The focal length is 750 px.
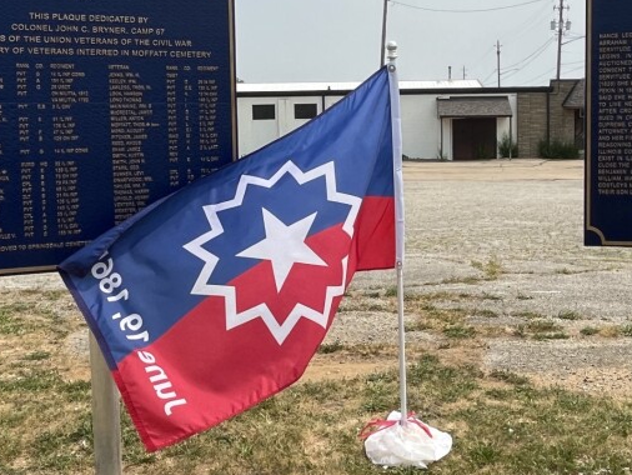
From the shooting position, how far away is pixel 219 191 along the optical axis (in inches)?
141

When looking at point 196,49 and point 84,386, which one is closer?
point 196,49

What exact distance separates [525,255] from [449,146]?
32009 mm

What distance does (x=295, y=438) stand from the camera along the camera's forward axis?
449cm

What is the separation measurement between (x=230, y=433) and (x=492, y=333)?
282 centimetres

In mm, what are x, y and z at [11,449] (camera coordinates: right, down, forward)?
(-1715, 1197, 4552)

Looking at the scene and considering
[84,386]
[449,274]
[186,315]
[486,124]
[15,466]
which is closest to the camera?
[186,315]

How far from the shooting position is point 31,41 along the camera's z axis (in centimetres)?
355

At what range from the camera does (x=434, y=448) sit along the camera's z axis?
4093mm

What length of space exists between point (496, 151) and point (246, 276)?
39.8 meters

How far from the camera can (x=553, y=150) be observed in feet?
132

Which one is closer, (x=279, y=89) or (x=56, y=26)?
(x=56, y=26)

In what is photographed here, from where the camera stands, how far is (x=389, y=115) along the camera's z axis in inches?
154

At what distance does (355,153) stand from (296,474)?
1.71m

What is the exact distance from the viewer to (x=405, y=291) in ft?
27.5

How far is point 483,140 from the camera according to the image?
137 feet

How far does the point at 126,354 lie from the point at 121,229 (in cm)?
57

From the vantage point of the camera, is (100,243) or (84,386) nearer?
(100,243)

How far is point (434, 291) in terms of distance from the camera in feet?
27.4

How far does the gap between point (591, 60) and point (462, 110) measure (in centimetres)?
3770

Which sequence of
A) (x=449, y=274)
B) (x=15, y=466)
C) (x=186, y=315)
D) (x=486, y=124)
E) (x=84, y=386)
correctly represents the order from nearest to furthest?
(x=186, y=315), (x=15, y=466), (x=84, y=386), (x=449, y=274), (x=486, y=124)

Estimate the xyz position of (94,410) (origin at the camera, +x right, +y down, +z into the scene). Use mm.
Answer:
(-1083, 849, 3895)

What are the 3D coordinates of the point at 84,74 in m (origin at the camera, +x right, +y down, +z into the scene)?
(-1.08, -0.77, 3.62)
